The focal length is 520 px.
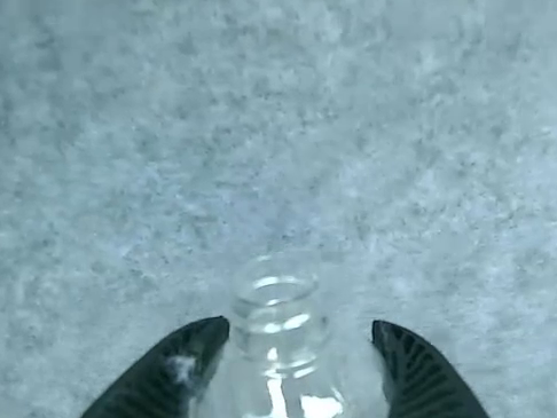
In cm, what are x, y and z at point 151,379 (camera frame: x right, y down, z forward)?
(-2.4, 3.3, 9.8)

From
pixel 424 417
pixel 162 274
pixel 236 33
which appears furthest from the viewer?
pixel 162 274

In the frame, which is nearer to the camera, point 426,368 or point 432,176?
point 426,368

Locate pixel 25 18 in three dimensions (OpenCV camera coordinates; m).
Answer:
(-0.063, -0.047, 0.134)

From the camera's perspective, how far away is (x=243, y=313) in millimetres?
150

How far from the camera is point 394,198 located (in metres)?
0.143

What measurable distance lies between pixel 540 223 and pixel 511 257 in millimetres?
12

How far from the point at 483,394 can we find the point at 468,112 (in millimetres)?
90

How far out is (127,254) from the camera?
0.499 ft

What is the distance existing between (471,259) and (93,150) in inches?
4.35

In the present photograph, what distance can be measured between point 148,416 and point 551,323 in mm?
122

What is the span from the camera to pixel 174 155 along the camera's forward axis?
0.143m

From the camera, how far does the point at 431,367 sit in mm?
103

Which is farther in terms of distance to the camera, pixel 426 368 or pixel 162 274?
pixel 162 274

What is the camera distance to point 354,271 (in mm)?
151

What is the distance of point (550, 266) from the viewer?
0.147m

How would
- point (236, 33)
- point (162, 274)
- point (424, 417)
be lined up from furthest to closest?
point (162, 274) > point (236, 33) > point (424, 417)

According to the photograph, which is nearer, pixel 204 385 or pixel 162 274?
pixel 204 385

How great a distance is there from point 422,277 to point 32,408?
0.133 metres

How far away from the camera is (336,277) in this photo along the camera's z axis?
0.151 meters

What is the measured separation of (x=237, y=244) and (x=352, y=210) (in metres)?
0.034

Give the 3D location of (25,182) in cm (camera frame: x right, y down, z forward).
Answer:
(-7.0, -0.7, 14.7)

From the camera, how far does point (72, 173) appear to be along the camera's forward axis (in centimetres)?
14.6
